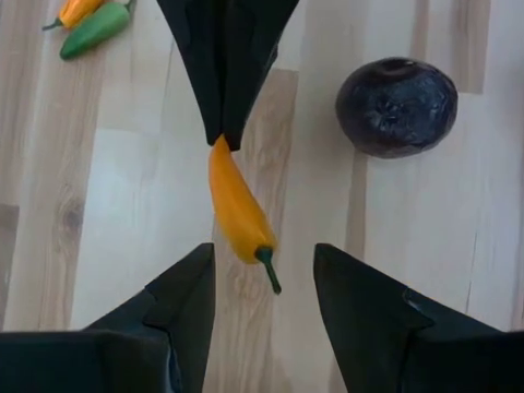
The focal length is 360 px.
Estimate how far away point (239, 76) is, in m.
0.108
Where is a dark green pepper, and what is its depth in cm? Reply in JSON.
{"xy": [109, 20], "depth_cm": 23.1}
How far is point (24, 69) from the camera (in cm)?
23.9
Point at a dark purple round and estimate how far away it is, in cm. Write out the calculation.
Position in the image: (397, 94)
Endpoints: (397, 58), (397, 156)
Span in the image = 156 - 58 = 98 px
Physical span: about 5.6 cm
Depth = focal length * physical span / span in the image = 360 * 5.6 / 98 = 20.6 cm
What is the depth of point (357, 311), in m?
0.077
